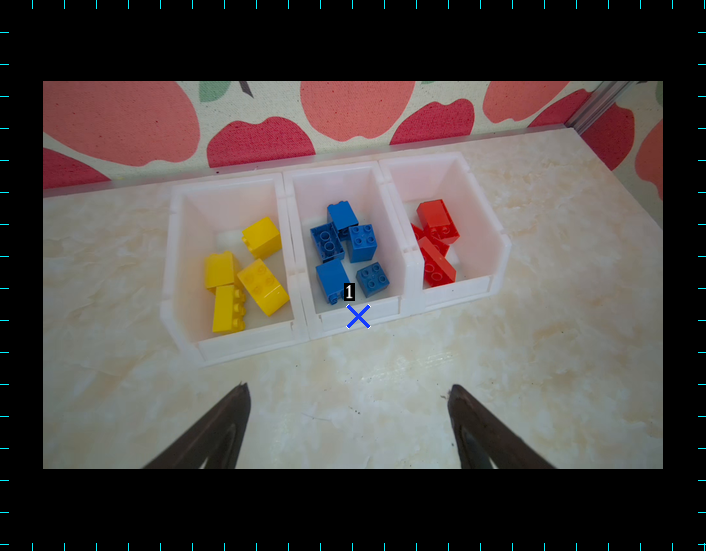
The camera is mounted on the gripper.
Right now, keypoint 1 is 14.7 cm from the gripper tips.
